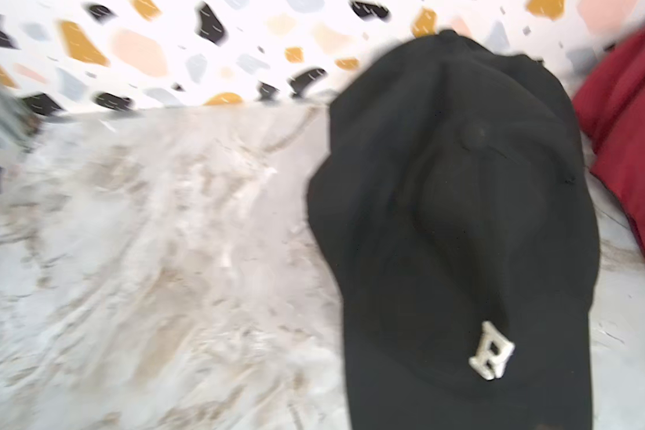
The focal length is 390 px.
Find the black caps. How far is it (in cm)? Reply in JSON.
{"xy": [448, 230], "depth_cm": 22.8}
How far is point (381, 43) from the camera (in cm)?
42.1
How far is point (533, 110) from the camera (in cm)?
21.2
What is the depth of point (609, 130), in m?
0.341
